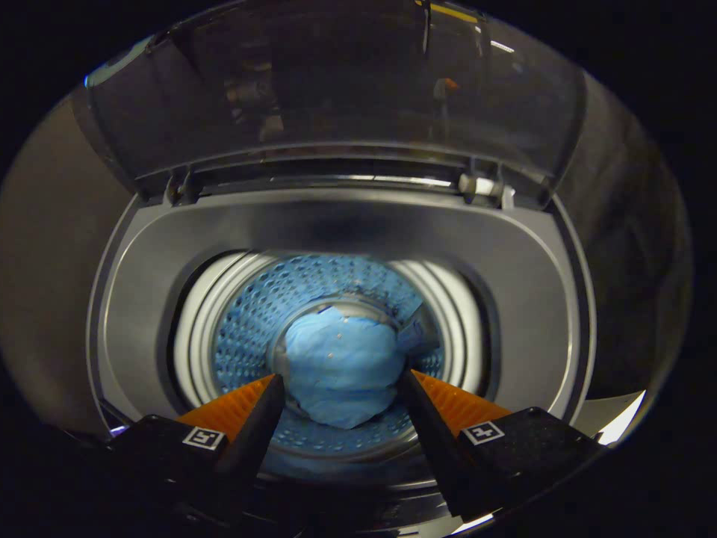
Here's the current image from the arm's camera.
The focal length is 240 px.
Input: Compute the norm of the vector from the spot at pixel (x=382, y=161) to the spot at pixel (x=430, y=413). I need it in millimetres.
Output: 167
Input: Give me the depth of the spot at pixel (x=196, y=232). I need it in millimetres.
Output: 169
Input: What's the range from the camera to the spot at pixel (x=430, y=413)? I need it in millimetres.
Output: 93
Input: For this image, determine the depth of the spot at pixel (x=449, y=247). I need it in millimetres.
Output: 169
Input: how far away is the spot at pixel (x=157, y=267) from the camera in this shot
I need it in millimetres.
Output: 163
